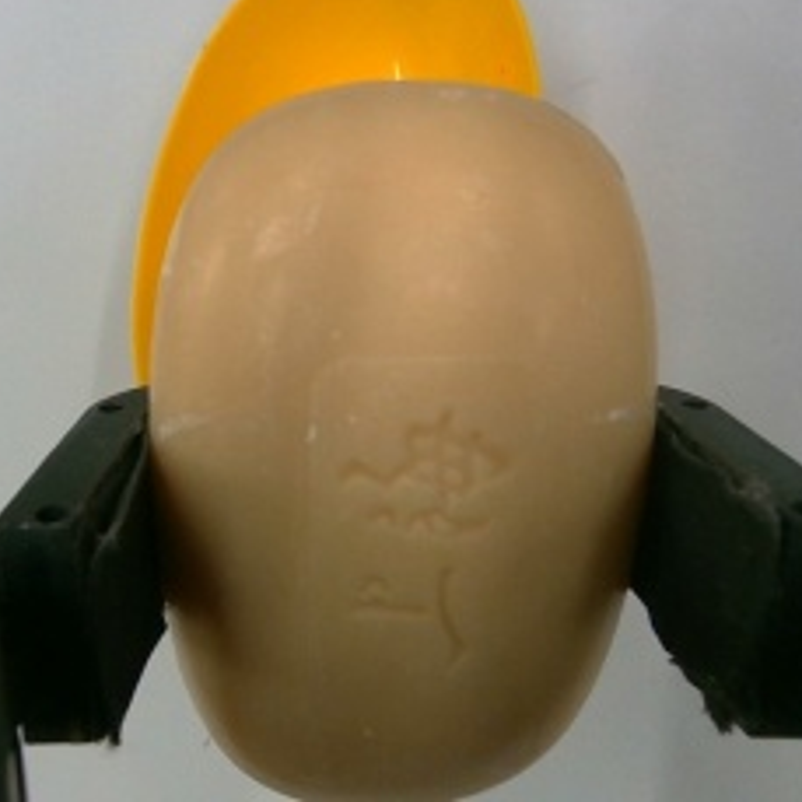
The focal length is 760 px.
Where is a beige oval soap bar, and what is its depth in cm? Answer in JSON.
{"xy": [404, 351], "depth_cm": 7.2}
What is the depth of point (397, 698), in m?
0.080
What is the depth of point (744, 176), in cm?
19.2
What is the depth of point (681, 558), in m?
0.082
